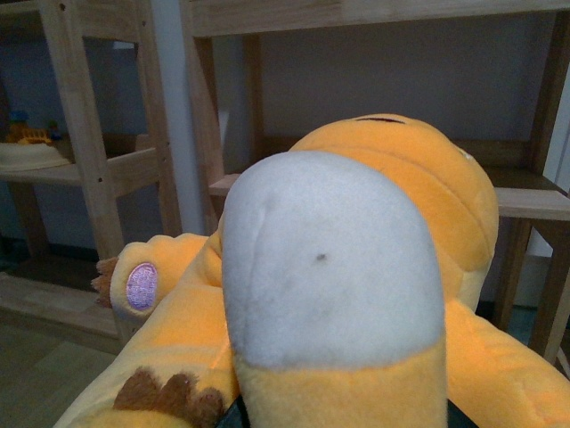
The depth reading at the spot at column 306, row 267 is 0.067m.
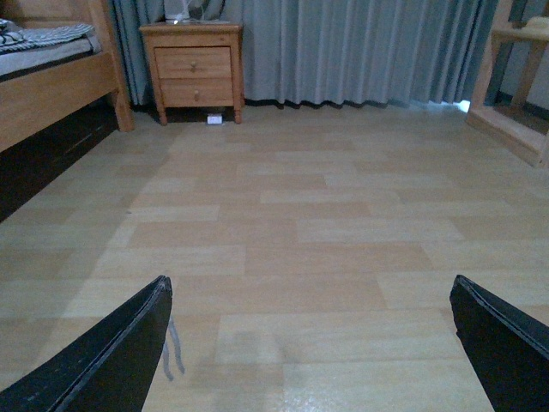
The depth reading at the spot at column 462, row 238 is 1.013m.
